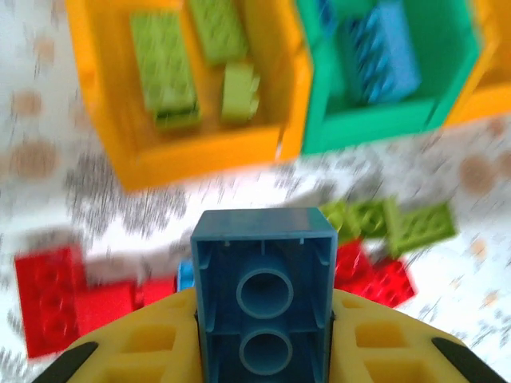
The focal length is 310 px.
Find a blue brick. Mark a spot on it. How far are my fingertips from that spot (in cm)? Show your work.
Where the fingertips would meet: pixel (264, 305), depth ~ 9.4 cm
Blue brick: pixel (265, 261), depth ~ 7.3 cm
Forward = object depth - fingertip depth = 7.3 - 9.4 = -2.1 cm
Right of the fingertips ~ 0.0 cm
Down from the fingertips ~ -1.8 cm
Distance = sqrt(forward**2 + right**2 + down**2) = sqrt((-2.1)**2 + 0.0**2 + (-1.8)**2) = 2.8 cm
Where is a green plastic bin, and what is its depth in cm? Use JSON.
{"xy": [445, 40], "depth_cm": 21.3}
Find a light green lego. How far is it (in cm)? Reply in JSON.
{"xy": [220, 32], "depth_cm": 23.4}
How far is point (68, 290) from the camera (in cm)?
19.2
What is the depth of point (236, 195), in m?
0.240
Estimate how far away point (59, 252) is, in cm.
19.3
